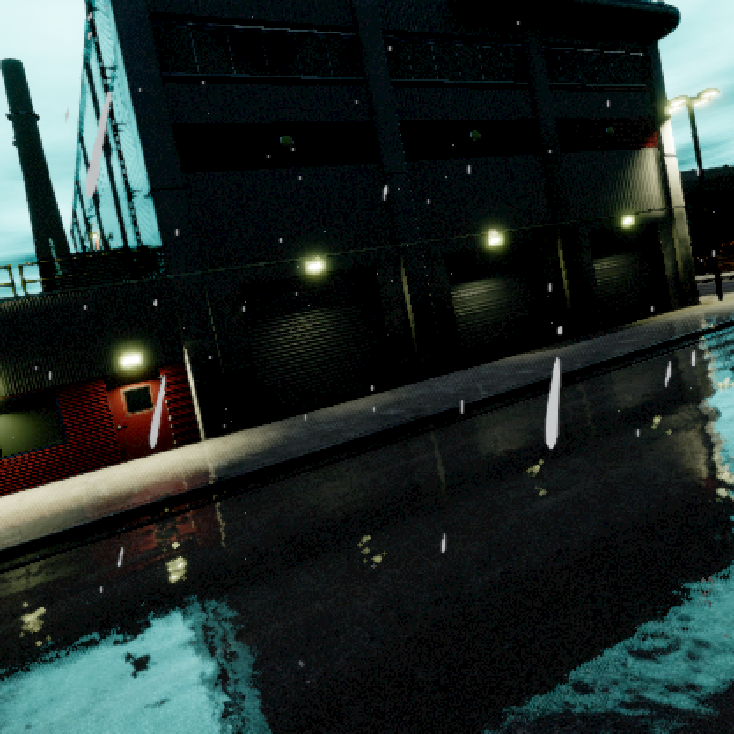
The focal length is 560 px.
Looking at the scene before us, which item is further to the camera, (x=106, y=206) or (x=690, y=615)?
(x=106, y=206)

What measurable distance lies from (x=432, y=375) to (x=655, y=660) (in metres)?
16.1

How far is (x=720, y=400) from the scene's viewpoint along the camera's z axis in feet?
37.8

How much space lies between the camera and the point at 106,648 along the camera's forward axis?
6343 millimetres

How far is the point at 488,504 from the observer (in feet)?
27.6

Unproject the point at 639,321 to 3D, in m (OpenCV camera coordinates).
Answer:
(12.41, -2.16, 25.89)

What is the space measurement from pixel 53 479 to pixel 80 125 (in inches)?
829

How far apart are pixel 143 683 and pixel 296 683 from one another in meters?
1.62

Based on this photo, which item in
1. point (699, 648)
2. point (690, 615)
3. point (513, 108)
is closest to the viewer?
point (699, 648)

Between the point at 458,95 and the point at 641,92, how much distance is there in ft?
37.0

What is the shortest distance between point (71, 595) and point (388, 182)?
16.0 metres

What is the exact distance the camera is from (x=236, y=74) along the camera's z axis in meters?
17.2

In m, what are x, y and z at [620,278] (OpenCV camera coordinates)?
(11.77, -4.18, 26.33)

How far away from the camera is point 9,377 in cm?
1441

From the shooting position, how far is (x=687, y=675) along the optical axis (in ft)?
14.3

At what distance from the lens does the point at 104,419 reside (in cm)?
1550

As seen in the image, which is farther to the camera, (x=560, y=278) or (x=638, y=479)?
(x=560, y=278)

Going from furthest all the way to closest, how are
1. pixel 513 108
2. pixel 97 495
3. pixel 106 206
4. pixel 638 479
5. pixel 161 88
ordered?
1. pixel 106 206
2. pixel 513 108
3. pixel 161 88
4. pixel 97 495
5. pixel 638 479

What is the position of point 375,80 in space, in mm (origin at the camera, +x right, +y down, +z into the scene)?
(288, -10154, 19418)

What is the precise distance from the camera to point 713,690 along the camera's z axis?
164 inches

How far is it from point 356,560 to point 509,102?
21.1 m

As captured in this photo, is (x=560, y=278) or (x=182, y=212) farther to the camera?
(x=560, y=278)

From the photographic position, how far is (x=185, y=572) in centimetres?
800
